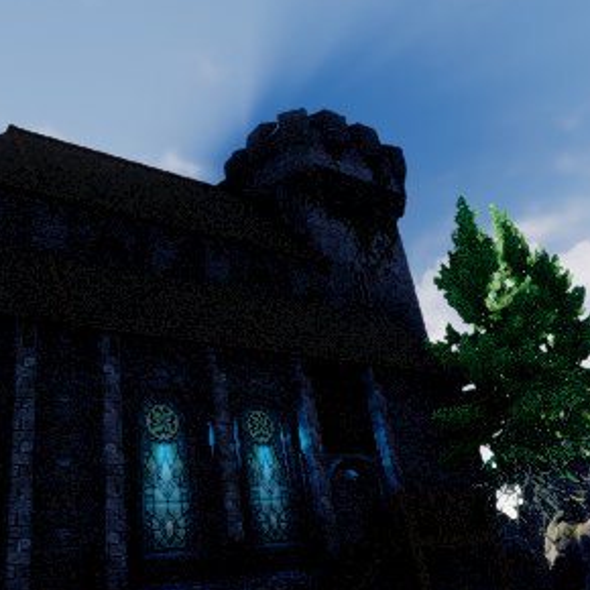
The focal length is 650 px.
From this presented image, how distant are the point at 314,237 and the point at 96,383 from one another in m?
14.5

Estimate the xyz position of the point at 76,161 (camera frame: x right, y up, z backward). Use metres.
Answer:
(-8.36, 5.14, -25.06)

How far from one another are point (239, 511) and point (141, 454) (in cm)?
278

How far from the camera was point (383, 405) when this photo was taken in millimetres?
21005

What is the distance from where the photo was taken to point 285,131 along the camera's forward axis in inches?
1189

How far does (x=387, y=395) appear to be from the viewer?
21996 millimetres

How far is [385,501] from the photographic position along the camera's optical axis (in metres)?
19.5

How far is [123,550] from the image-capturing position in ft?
46.4

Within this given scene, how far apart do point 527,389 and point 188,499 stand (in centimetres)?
1050

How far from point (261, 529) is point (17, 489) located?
6274 mm

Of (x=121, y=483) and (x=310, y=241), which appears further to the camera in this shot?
(x=310, y=241)

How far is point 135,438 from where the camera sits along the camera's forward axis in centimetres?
1583

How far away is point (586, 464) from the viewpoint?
46.5 m

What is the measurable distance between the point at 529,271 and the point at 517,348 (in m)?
6.51

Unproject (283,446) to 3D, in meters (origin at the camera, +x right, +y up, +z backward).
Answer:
(-0.29, -4.26, -18.50)

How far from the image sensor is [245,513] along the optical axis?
54.9 ft

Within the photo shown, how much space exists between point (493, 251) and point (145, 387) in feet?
41.5

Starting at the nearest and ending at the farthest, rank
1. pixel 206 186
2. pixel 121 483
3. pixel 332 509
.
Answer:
pixel 121 483 < pixel 332 509 < pixel 206 186

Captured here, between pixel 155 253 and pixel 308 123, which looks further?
pixel 308 123

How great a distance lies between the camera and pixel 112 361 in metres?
16.1

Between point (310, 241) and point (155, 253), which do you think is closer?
point (155, 253)

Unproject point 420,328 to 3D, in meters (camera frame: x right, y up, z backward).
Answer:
(5.81, -1.52, -29.92)

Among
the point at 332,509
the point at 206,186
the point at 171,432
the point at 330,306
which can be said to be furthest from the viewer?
the point at 206,186
